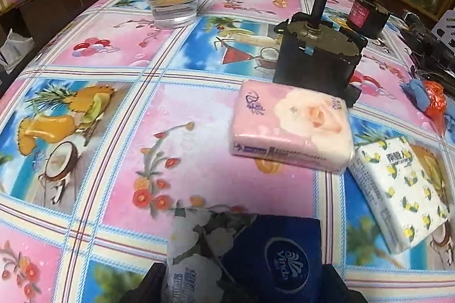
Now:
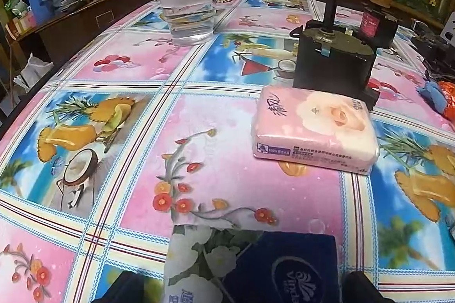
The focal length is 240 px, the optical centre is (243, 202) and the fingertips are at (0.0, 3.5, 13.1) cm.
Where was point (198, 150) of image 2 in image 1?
[176, 145]
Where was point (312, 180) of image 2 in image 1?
[287, 178]
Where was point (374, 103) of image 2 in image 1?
[355, 100]
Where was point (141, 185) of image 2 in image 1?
[121, 180]
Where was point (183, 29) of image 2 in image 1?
[165, 12]
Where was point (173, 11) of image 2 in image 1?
out of view
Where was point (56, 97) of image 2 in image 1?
[34, 85]
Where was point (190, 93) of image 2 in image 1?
[169, 82]
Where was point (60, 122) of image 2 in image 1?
[39, 112]
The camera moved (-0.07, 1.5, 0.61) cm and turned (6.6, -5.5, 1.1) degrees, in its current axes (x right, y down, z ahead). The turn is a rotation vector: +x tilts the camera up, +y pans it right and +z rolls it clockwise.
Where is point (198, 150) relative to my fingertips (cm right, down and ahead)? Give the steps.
Same point in image 1: (176, 145)
Lens distortion: small
Corrected for the turn = (176, 145) rotated by (-6.6, 5.5, -1.1) degrees = (201, 175)
Parallax in y = 175 - 150 = 25 px
Pixels from centre = 175 - 202 = -27 px
Depth = (focal length * move down - pixels from centre * move ahead) / parallax = (240 * 1.5 - (-27) * 0.61) / 25 = (360 - (-16.47)) / 25 = 376.47 / 25 = 15.1 cm
Right of the camera: about -2.9 cm
Down from the camera: about -3.4 cm
Offset = (right, down, depth) - fingertips = (-2.9, -3.4, 15.1) - (0.0, 3.5, 13.1) = (-2.9, -6.9, 2.0) cm
Would the fingertips close on that exact spot? no
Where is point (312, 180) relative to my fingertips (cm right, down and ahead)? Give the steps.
Same point in image 1: (287, 178)
Lens distortion: small
Corrected for the turn = (287, 178) rotated by (-6.6, 5.5, -1.1) degrees = (311, 204)
Parallax in y = 204 - 180 = 24 px
Pixels from centre = 204 - 202 = 2 px
Depth = (focal length * move down - pixels from centre * move ahead) / parallax = (240 * 1.5 - 2 * 0.61) / 24 = (360 - 1.22) / 24 = 358.78 / 24 = 14.9 cm
Right of the camera: about 4.5 cm
Down from the camera: about -1.4 cm
Offset = (right, down, depth) - fingertips = (4.5, -1.4, 14.9) - (0.0, 3.5, 13.1) = (4.5, -4.9, 1.8) cm
Would the fingertips close on that exact spot? no
